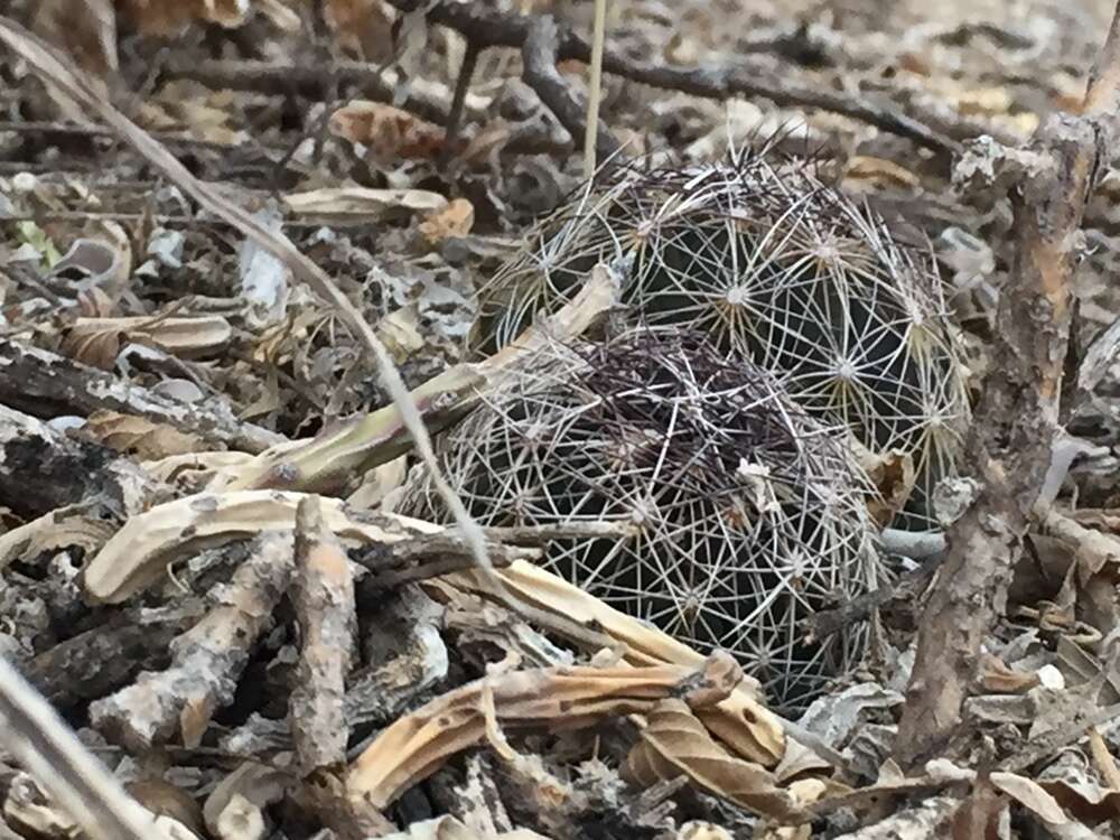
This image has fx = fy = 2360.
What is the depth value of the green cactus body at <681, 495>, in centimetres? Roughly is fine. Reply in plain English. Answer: It's 31cm away.
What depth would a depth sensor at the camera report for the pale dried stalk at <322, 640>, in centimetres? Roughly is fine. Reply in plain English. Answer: Looks like 26cm.
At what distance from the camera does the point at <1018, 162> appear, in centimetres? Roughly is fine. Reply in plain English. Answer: Somewhere near 25cm.
